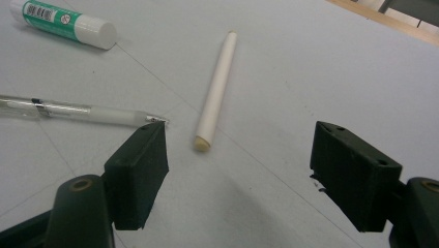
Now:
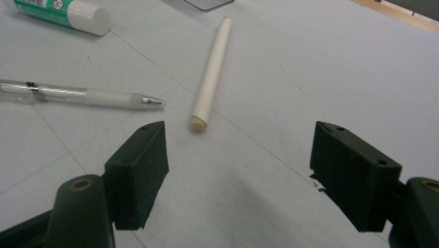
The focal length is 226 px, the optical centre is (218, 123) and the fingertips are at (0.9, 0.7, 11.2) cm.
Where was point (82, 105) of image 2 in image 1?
[86, 122]
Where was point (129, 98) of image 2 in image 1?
[133, 116]
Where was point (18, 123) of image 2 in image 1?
[22, 140]
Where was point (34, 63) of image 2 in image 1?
[40, 78]
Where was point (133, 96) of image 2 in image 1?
[136, 114]
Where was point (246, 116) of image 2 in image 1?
[250, 135]
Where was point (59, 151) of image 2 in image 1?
[62, 170]
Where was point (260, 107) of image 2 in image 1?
[264, 126]
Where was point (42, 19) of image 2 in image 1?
[50, 32]
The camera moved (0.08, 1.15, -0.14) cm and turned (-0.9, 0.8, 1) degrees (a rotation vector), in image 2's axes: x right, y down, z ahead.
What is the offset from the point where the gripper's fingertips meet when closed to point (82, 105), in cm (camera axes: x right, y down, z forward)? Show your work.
In image 1: (86, 122)
Lens distortion: small
With the camera's turn undone = (86, 122) rotated by (0.9, -0.8, -1) degrees = (82, 121)
Shift in y = 121 - 105 = 16 px
Pixels from centre = 121 - 123 = -2 px
Depth = (focal length * move down - pixels from centre * move ahead) / shift = (226 * 1.15 - (-2) * (-0.14)) / 16 = (259.9 - 0.28) / 16 = 259.62 / 16 = 16.2 cm
Right of the camera ≈ -9.9 cm
Down from the camera ≈ -1.3 cm
From the fingertips = (right, down, depth) - fingertips = (-9.9, -1.3, 16.2) - (0.9, 0.7, 11.2) = (-10.8, -2.0, 5.0) cm
Would the fingertips close on that exact spot? no
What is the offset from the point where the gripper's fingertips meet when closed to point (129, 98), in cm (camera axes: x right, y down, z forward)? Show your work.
In image 1: (133, 116)
Lens distortion: small
With the camera's turn undone = (133, 116) rotated by (0.9, -0.8, -1) degrees = (129, 114)
Shift in y = 114 - 98 = 16 px
Pixels from centre = 114 - 123 = -9 px
Depth = (focal length * move down - pixels from centre * move ahead) / shift = (226 * 1.15 - (-9) * (-0.14)) / 16 = (259.9 - 1.26) / 16 = 258.64 / 16 = 16.2 cm
Right of the camera = (x - centre x) * depth / focal length = (129 - 218) * 16.2 / 226 = -6.4 cm
Down from the camera = (y - centre y) * depth / focal length = (98 - 123) * 16.2 / 226 = -1.8 cm
From the fingertips = (right, down, depth) - fingertips = (-6.4, -1.8, 16.2) - (0.9, 0.7, 11.2) = (-7.3, -2.5, 5.0) cm
Would the fingertips close on that exact spot? no
